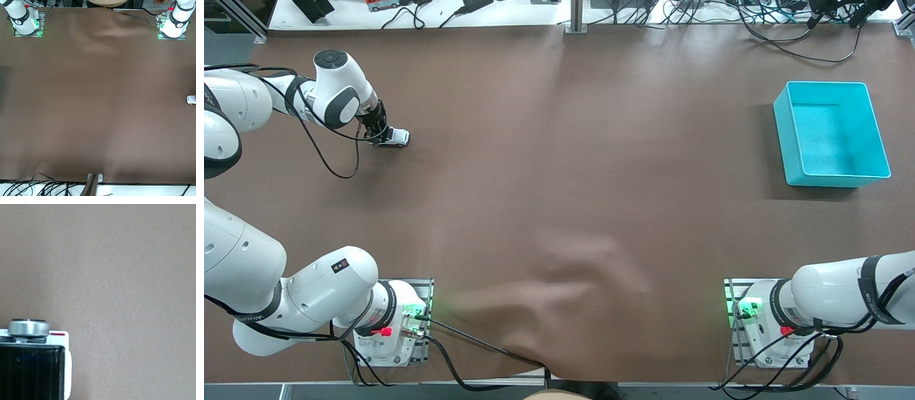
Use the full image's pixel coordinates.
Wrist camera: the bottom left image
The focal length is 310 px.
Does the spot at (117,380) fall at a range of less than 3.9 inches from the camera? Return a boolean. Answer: false
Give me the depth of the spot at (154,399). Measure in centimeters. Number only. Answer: 18.7
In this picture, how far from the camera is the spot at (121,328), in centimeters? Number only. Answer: 18.6
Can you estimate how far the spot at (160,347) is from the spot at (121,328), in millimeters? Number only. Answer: 25
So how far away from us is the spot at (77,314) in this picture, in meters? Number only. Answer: 0.182
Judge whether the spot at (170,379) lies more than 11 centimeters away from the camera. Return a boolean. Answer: true
